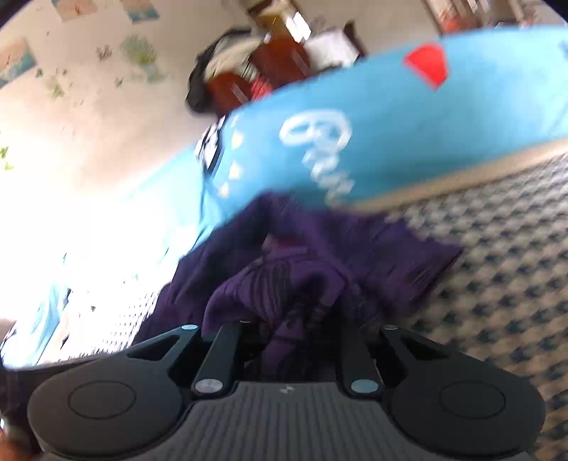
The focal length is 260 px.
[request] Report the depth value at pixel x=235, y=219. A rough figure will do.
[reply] I'd estimate 28 centimetres.
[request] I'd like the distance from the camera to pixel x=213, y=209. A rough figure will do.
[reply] Its depth is about 40 centimetres.
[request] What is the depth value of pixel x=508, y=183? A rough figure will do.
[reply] I'd say 21 centimetres.
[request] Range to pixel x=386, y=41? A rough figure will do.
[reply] About 259 centimetres from the camera.
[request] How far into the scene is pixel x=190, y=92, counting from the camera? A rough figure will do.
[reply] Around 145 centimetres.
